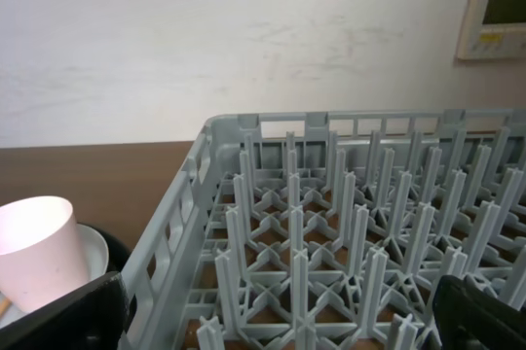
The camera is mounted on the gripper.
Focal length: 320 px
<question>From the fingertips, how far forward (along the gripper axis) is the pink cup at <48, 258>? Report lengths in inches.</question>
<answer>4.8 inches</answer>
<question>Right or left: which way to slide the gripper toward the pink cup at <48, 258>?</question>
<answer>Left</answer>
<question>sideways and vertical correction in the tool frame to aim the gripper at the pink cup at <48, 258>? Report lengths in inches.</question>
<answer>Left: 7.1 inches, then down: 3.6 inches</answer>
